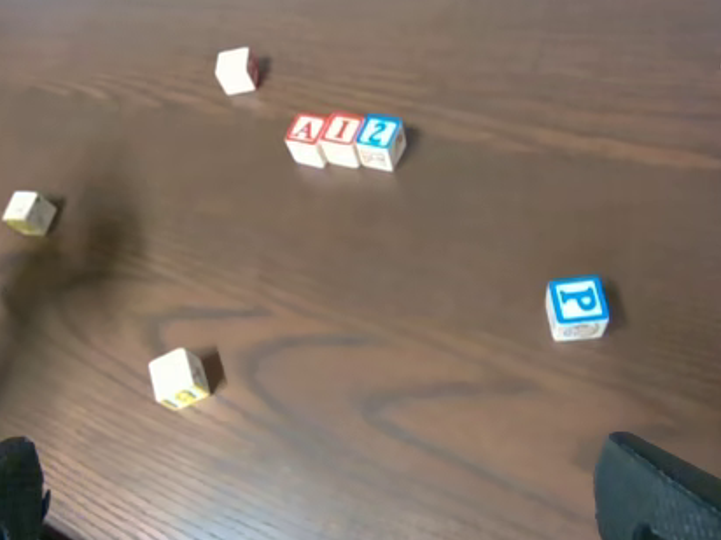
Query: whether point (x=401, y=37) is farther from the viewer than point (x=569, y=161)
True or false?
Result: true
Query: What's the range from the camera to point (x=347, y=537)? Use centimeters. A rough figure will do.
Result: 35 cm
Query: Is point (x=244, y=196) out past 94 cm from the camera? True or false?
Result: false
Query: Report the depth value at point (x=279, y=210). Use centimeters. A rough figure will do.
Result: 48 cm
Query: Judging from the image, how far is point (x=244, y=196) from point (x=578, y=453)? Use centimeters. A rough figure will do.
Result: 32 cm
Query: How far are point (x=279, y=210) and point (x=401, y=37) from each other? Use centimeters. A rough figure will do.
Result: 21 cm
